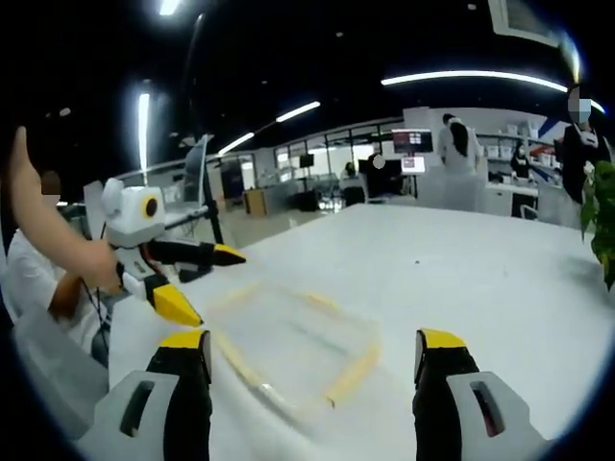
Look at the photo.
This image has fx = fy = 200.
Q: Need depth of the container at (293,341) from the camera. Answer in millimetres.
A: Approx. 250 millimetres
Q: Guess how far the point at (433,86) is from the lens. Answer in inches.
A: Approx. 116.2 inches
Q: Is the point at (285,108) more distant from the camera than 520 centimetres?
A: No
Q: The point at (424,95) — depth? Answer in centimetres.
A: Approx. 343.4 centimetres
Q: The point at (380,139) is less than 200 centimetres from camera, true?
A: No
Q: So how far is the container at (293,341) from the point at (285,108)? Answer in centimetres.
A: Approx. 501.4 centimetres
